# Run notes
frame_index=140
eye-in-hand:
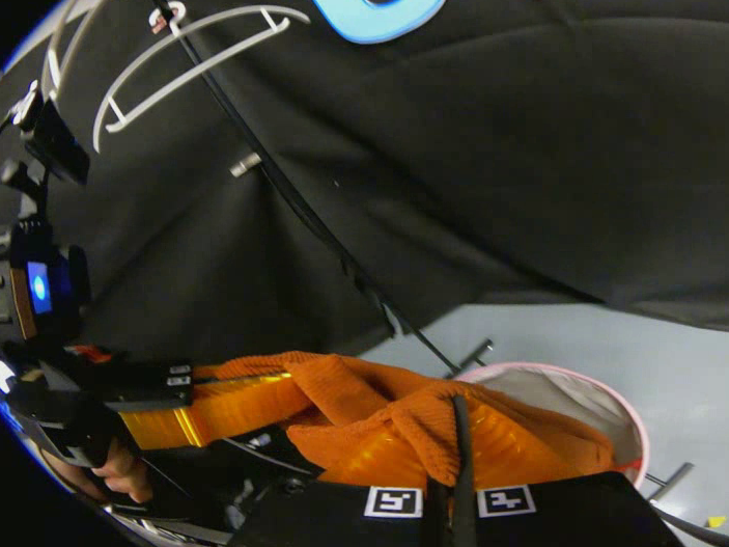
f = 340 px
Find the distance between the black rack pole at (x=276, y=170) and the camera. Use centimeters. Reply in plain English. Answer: It's about 91.8cm away.
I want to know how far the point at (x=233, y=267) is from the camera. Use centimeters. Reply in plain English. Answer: Around 118.4cm.
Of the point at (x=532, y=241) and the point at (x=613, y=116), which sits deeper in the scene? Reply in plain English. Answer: The farther one is the point at (x=532, y=241).
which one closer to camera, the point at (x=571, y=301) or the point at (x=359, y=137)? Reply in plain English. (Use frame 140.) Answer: The point at (x=359, y=137) is closer to the camera.
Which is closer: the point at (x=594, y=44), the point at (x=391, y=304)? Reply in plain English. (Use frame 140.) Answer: I'd say the point at (x=594, y=44).
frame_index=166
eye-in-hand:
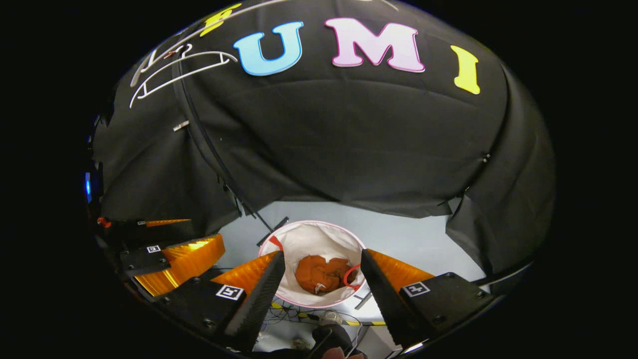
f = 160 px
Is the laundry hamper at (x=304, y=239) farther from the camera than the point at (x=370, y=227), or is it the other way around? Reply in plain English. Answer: Looks like the point at (x=370, y=227).
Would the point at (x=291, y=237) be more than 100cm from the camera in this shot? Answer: Nope
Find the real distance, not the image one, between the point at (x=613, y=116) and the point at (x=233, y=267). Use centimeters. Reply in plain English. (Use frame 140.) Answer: Around 123.5cm.
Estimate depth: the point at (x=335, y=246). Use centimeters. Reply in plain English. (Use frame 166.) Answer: Depth: 64.2cm.
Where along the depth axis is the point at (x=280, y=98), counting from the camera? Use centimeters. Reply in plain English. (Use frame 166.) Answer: It's about 59.6cm away.
